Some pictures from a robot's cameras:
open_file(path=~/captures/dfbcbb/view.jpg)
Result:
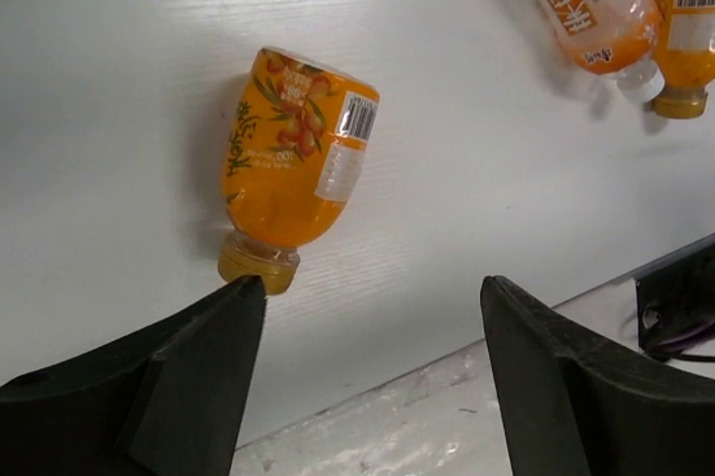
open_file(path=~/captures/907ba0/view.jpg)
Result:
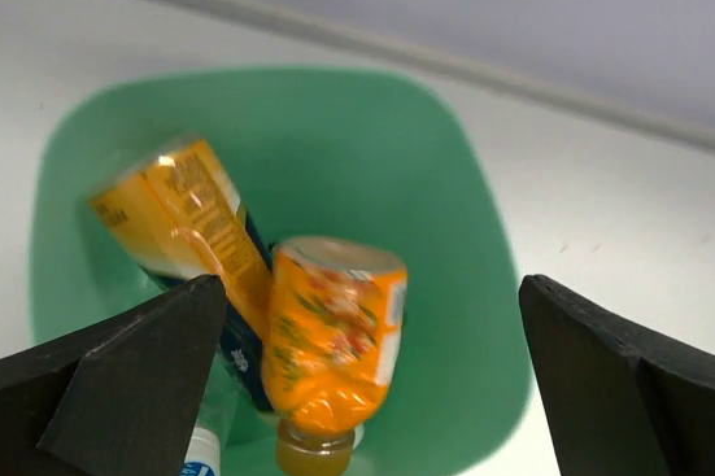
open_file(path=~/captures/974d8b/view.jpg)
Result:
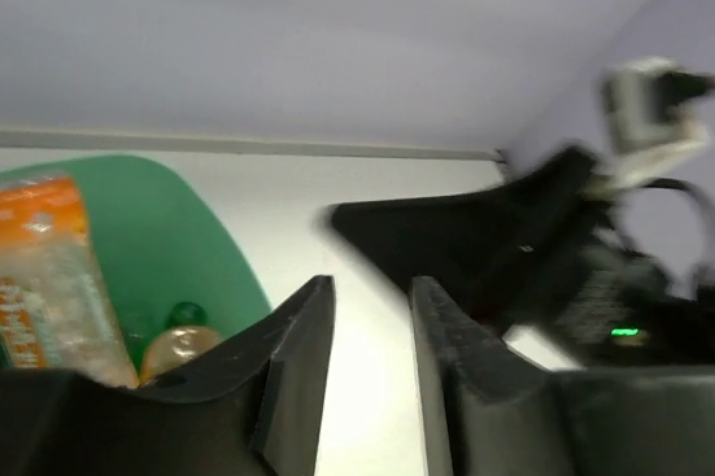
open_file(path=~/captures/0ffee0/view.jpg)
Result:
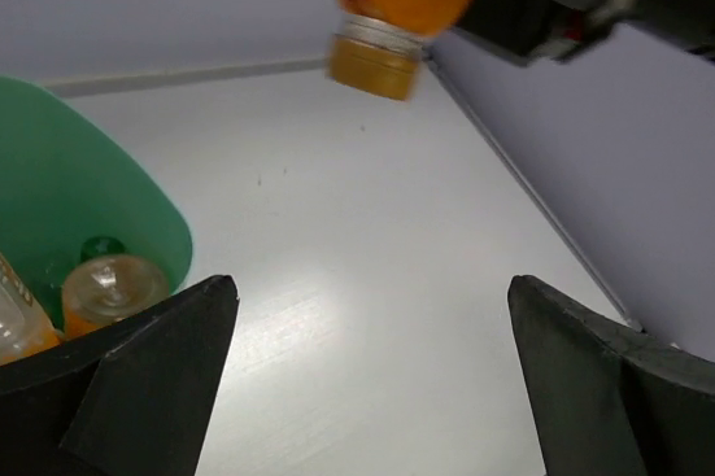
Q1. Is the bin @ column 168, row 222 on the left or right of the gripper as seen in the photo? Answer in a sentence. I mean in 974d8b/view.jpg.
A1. Relative to the end effector, the bin @ column 168, row 222 falls on the left.

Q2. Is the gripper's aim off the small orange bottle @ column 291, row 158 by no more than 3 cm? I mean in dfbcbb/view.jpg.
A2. no

